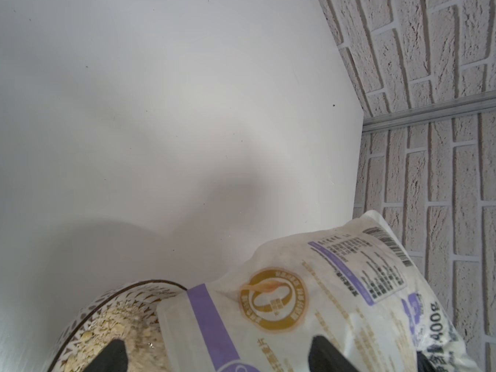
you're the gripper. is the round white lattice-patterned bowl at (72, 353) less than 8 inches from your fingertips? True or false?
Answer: True.
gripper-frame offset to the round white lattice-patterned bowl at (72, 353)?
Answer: Left by 3.0 inches, down by 1.3 inches and forward by 0.7 inches.
